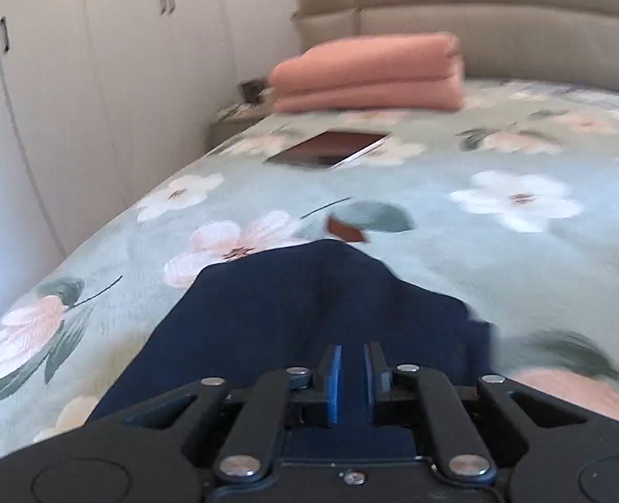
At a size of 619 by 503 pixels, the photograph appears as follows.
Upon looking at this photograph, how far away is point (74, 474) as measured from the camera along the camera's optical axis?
5.4 centimetres

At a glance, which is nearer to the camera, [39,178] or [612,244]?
[612,244]

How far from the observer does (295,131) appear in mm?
1025

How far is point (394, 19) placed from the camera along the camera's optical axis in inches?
57.50

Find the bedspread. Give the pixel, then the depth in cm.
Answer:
[536, 164], 63.1 cm

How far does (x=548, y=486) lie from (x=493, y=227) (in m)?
0.48

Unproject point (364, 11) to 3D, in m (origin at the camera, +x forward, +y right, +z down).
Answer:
(1.499, 0.214, -1.070)

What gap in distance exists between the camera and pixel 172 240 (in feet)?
1.90

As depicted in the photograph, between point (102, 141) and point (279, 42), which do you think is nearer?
point (102, 141)

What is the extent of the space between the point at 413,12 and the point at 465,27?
231mm

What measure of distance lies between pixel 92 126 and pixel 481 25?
1.62m

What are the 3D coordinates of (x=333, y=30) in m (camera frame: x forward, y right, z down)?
(1.594, 0.086, -1.013)

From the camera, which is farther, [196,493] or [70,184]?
[70,184]

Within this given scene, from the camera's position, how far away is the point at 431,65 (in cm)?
102.9

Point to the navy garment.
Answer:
(300,311)

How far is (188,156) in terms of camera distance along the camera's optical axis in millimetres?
1895

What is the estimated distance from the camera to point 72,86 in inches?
47.04

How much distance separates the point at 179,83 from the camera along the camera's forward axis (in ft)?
5.72

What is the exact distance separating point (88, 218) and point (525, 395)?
1611mm
